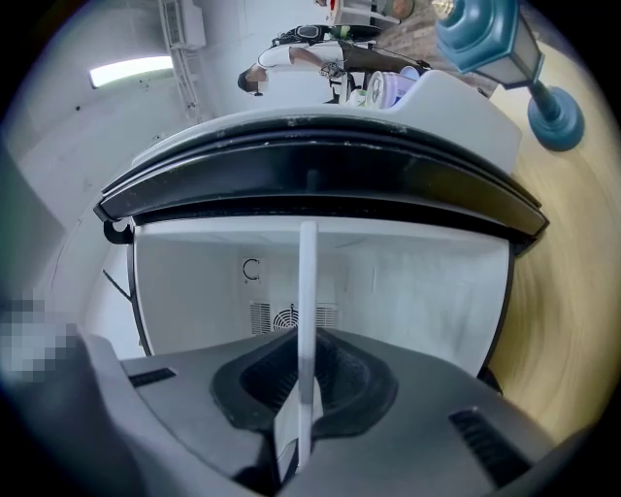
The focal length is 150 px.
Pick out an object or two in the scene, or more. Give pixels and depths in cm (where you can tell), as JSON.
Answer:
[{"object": "fan vent", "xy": [286, 316], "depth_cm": 30.2}, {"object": "shelf", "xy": [306, 292]}]

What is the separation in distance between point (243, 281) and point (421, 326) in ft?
1.209

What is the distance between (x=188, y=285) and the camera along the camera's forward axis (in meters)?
0.182

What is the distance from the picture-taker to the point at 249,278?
0.307m

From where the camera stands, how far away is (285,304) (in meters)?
0.304

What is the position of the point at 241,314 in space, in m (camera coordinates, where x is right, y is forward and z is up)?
(-0.164, 0.310, -0.141)

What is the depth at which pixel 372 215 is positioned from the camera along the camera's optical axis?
89 millimetres

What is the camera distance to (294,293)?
0.304 meters

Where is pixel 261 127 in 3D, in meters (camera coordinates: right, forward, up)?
(-0.021, 0.050, 0.055)

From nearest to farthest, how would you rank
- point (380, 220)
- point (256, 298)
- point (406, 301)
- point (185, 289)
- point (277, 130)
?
point (277, 130), point (380, 220), point (185, 289), point (406, 301), point (256, 298)

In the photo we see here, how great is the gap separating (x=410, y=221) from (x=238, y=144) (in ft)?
0.355

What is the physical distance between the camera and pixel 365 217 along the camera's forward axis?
3.53 inches

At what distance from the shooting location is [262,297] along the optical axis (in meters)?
0.307

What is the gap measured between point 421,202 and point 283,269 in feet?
0.883

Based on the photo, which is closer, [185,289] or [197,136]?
[197,136]

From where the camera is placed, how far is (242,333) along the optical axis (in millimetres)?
310

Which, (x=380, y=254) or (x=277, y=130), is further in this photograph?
(x=380, y=254)

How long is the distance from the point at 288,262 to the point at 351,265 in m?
0.131
